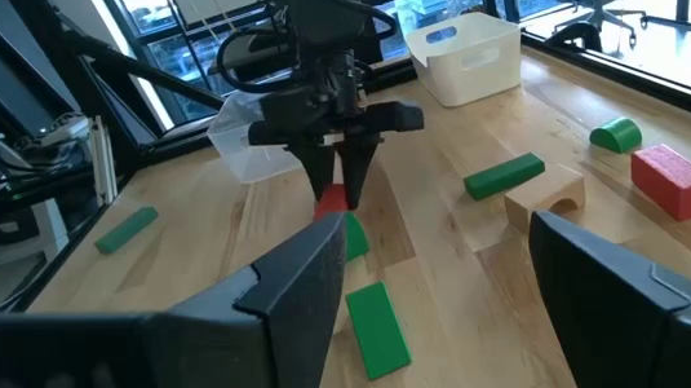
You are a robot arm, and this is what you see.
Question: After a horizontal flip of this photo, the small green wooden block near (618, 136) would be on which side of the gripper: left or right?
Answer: left

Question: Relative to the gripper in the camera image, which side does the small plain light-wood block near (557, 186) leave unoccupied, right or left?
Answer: left

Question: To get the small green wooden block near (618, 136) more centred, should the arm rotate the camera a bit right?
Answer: yes

